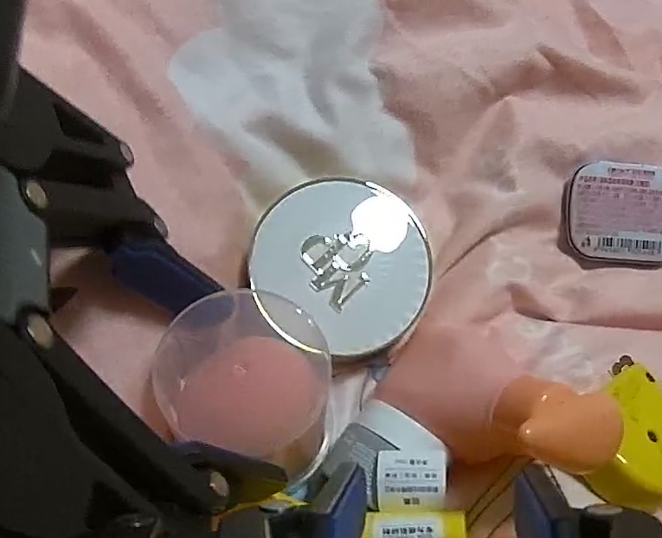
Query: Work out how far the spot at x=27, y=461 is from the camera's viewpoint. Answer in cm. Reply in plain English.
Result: 10.6 centimetres, roughly.
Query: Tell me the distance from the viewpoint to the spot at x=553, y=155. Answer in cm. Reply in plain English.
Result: Around 29.9 centimetres.
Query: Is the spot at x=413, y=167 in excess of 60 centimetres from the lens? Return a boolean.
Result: False
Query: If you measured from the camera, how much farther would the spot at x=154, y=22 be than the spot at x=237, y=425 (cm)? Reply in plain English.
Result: It's 5.2 centimetres deeper.
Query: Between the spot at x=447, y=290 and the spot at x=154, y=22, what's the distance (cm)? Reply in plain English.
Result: Straight line: 16.7 centimetres.
